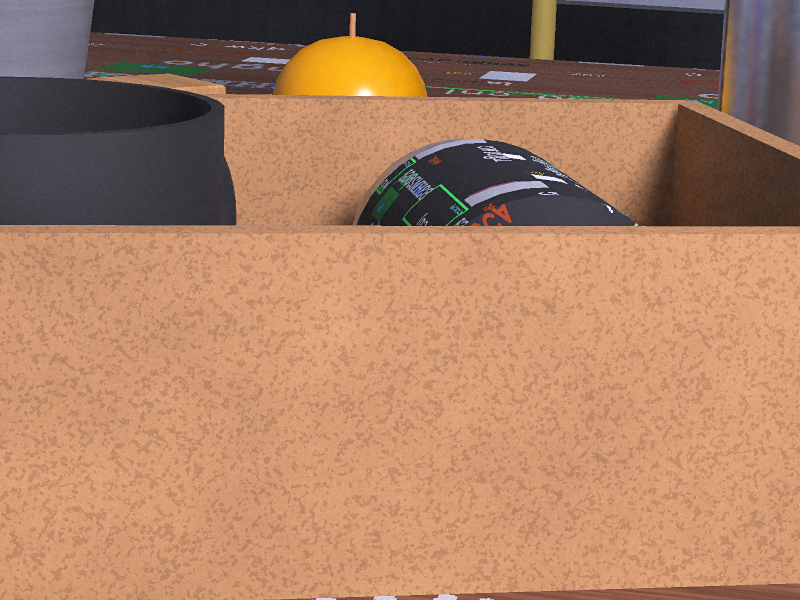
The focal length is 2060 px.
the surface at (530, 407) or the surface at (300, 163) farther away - the surface at (300, 163)
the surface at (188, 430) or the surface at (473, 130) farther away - the surface at (473, 130)
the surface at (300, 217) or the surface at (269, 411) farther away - the surface at (300, 217)
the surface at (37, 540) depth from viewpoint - 0.403m
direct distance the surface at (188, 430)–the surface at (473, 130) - 0.217m
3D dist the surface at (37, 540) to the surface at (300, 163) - 0.211m
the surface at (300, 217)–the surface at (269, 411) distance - 0.195m
